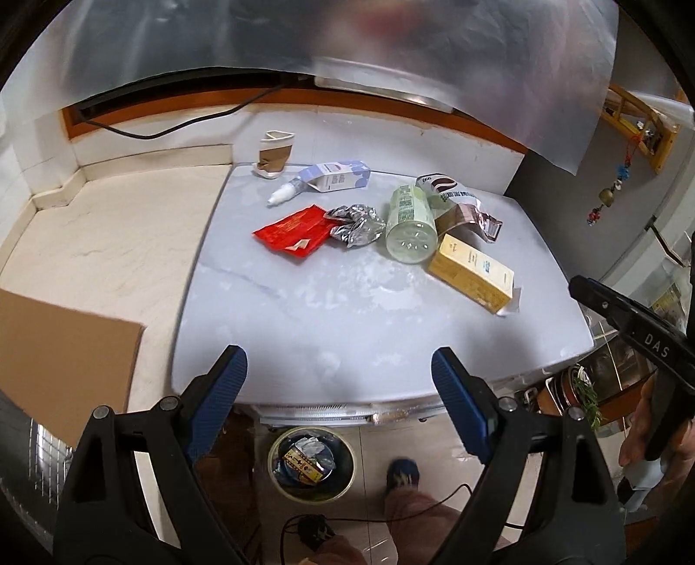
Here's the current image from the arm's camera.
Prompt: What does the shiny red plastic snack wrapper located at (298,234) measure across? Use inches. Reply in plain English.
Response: The width of the shiny red plastic snack wrapper located at (298,234) is 3.6 inches.

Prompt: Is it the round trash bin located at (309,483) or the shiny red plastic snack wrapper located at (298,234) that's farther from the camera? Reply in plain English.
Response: Comparing the round trash bin located at (309,483) with the shiny red plastic snack wrapper located at (298,234), the object at greater depth is the round trash bin.

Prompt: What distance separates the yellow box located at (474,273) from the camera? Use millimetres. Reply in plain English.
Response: The distance between the lens and the yellow box located at (474,273) is 305 millimetres.

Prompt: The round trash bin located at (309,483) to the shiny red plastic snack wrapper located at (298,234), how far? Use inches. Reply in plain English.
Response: Measured point to point, the round trash bin located at (309,483) and the shiny red plastic snack wrapper located at (298,234) are 34.7 inches apart.

